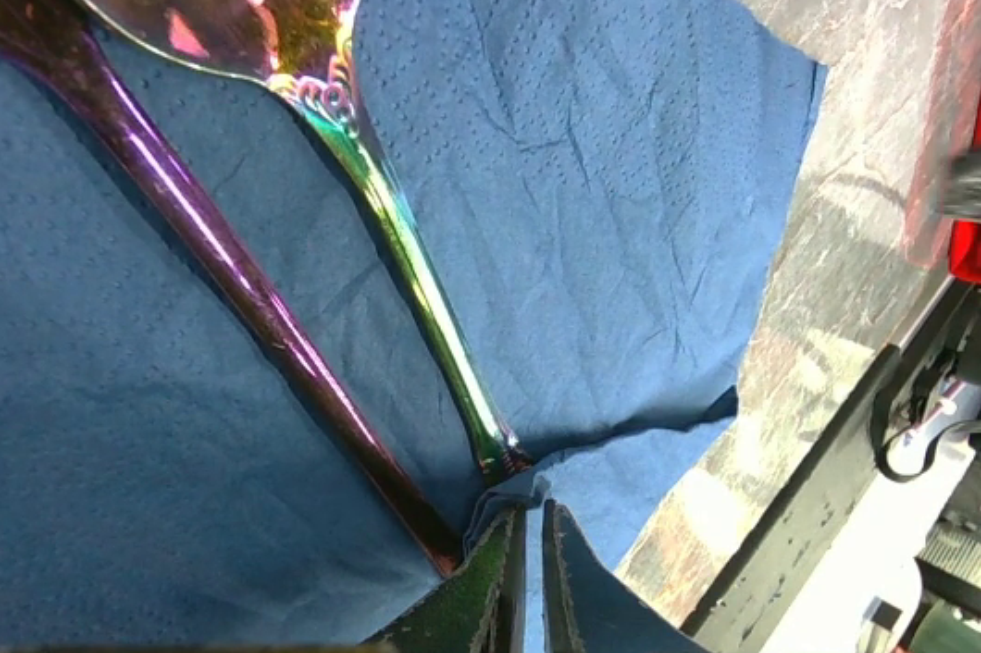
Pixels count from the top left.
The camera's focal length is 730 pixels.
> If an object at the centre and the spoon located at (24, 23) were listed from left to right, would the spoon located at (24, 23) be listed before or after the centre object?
before
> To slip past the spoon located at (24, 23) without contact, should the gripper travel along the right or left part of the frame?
right
